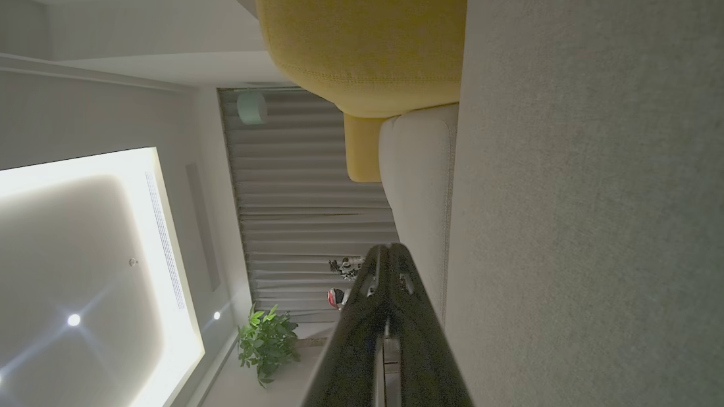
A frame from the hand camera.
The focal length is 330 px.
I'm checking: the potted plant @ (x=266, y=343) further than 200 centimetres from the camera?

Yes

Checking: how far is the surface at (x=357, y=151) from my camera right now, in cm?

The camera is 300.2 centimetres from the surface at (x=357, y=151).

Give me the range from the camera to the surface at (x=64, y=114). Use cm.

It's about 220.5 centimetres away.

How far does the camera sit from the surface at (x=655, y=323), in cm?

About 12.2 centimetres from the camera.

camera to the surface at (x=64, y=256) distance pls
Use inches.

Close to 89.8 inches.

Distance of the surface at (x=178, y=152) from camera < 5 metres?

Yes

